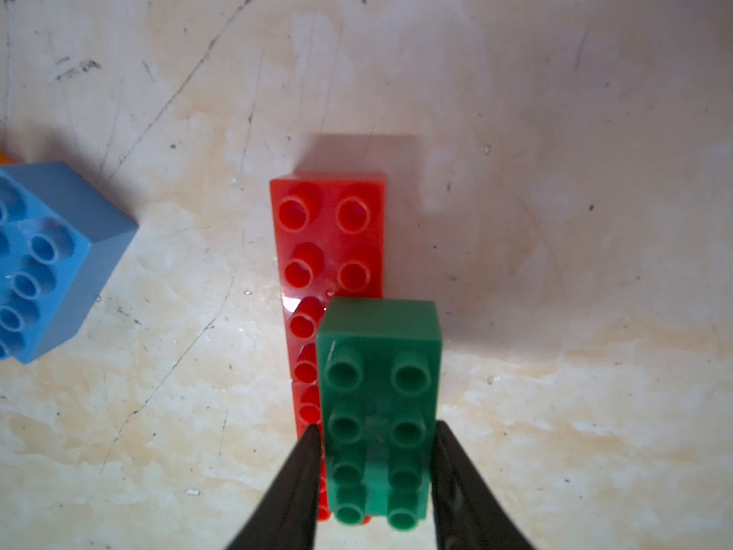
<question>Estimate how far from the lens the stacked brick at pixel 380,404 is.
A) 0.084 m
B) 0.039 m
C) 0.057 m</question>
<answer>A</answer>
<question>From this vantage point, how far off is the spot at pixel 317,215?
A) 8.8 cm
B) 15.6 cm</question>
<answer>A</answer>
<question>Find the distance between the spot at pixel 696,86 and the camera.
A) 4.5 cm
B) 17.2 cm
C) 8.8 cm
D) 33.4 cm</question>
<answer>C</answer>
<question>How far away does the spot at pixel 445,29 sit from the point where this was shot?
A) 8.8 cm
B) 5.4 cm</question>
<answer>A</answer>
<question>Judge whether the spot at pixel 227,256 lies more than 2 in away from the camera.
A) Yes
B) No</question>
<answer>A</answer>
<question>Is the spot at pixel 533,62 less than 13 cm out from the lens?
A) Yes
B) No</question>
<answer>A</answer>
